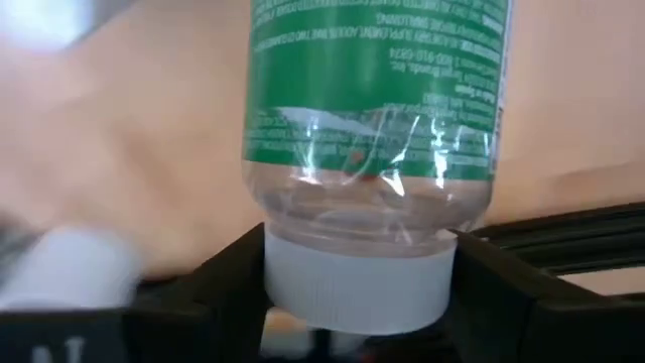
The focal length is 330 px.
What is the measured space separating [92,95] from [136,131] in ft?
0.107

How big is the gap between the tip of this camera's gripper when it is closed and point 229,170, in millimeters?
164

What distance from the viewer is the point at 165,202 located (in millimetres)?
273

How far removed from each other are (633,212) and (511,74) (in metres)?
0.189

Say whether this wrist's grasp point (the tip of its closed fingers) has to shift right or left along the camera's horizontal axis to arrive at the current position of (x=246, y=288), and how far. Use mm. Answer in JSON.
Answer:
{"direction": "left", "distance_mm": 27}

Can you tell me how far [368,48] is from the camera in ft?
0.205

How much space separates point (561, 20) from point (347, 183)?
164 millimetres

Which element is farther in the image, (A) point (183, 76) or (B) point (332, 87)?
(A) point (183, 76)

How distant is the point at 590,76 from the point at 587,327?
182 millimetres

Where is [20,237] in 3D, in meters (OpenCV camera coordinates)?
(-0.294, 0.054, 0.316)

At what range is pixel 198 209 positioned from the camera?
0.910ft

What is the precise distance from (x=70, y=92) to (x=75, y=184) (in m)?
0.097

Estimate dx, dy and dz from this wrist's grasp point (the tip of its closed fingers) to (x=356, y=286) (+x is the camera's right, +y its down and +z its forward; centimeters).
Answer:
(-0.3, 0.3, -4.2)

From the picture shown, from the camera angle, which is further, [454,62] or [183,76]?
[183,76]

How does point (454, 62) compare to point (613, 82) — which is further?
point (613, 82)

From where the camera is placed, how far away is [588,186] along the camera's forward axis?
23.0 centimetres

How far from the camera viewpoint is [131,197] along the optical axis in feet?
0.897

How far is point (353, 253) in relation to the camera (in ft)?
0.221

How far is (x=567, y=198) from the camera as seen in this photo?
240 mm

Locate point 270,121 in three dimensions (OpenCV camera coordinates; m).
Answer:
(-0.011, -0.013, 0.071)

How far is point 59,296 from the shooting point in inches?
10.07

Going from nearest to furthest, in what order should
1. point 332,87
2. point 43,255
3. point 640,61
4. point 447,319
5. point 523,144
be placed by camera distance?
point 332,87, point 447,319, point 640,61, point 523,144, point 43,255

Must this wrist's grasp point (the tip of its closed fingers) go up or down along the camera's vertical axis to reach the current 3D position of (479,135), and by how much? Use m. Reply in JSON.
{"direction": "up", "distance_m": 0.029}

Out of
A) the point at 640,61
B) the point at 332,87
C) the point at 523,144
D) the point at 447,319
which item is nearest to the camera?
the point at 332,87

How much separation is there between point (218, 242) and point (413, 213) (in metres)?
0.273

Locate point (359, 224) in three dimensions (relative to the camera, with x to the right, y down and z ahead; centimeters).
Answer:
(0.8, 0.9, 6.7)

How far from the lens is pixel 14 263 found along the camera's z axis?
0.279 metres
